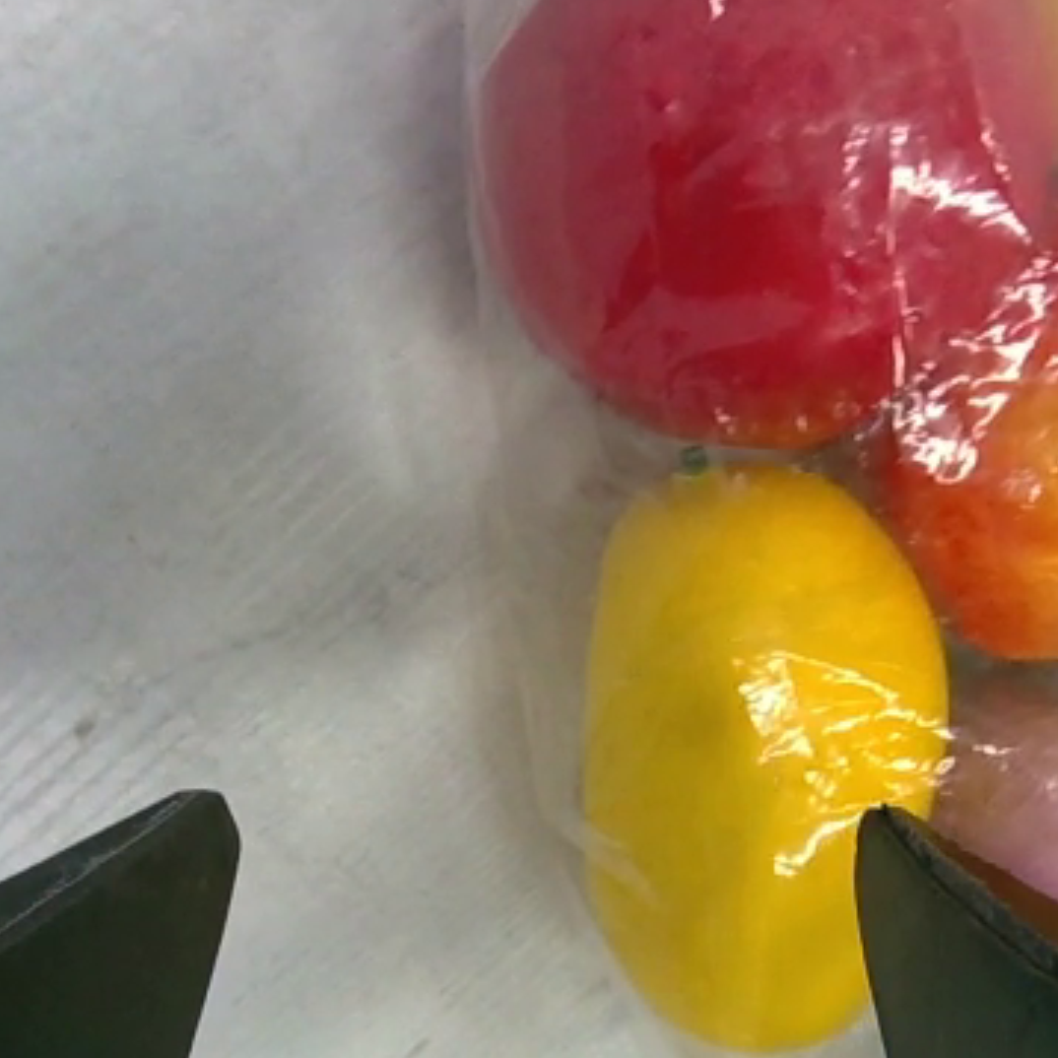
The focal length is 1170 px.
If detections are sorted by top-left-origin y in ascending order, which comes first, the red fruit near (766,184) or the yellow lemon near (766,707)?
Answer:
The red fruit
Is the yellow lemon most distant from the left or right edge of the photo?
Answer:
Left
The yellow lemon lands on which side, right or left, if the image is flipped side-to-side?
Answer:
Left
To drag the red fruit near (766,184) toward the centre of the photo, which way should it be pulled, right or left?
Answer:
Left
